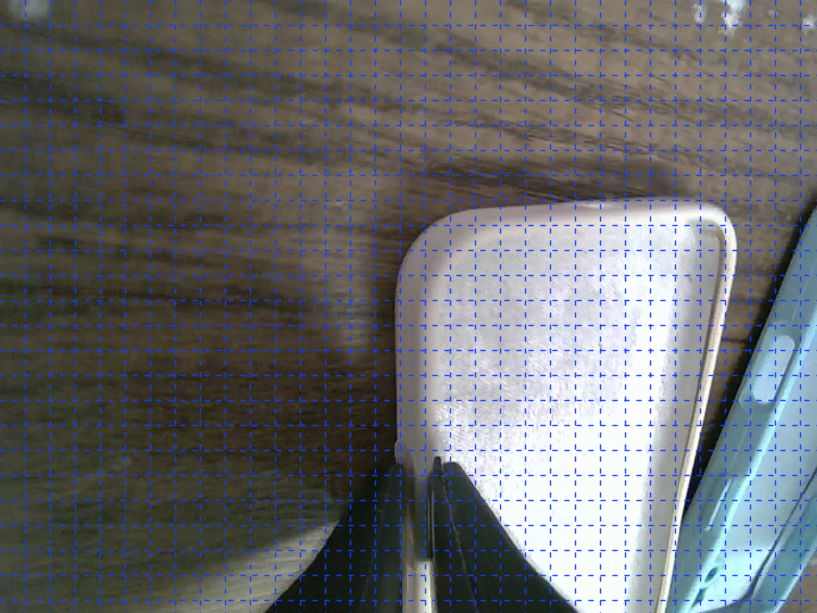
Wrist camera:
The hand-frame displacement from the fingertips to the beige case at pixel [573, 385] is 4 centimetres to the right, 1 centimetre up and 2 centimetres forward.
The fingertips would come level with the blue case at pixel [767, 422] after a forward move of 4 centimetres.
